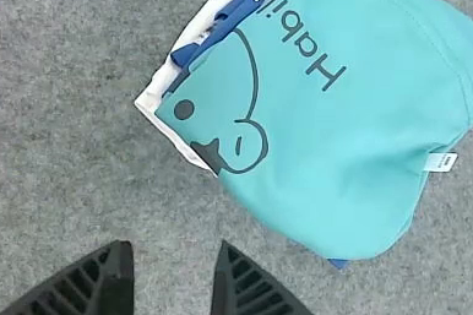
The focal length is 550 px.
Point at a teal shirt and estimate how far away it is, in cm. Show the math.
Position in the image: (319, 109)
Edge pixels: (242, 22), (423, 164)
Size in pixels = √((423 − 242)² + (164 − 22)²) = 230 px
Physical size ≈ 13.0 cm
Distance from the camera = focal length × physical size ÷ size in pixels = 550 × 13.0 ÷ 230 = 31.1 cm
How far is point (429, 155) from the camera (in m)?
0.31
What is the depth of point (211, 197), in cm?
32.9
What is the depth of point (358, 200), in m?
0.29
